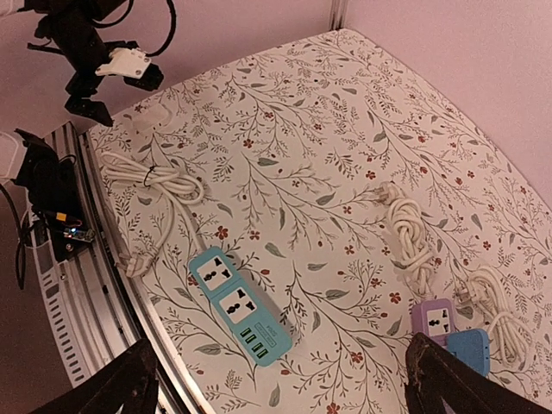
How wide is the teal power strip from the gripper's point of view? 1.9 inches.
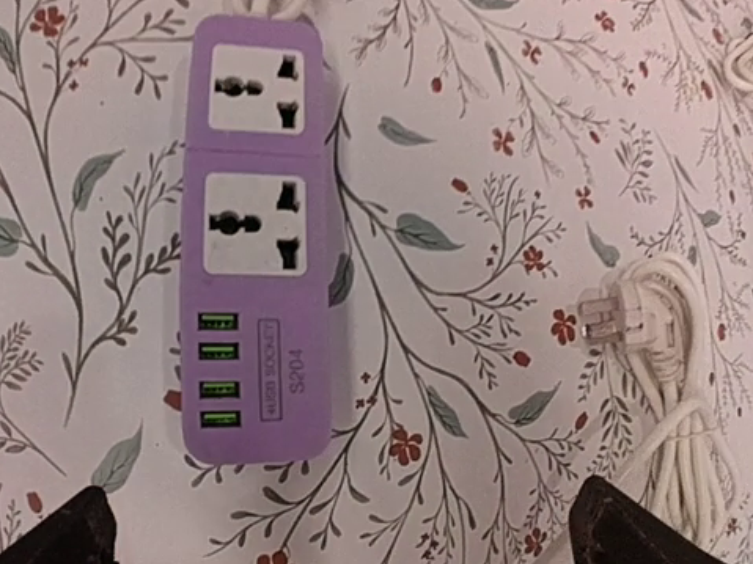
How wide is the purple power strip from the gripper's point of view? 1.9 inches.
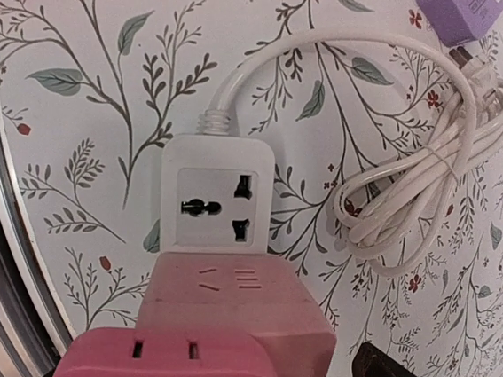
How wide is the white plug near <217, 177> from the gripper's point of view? 1.9 inches.
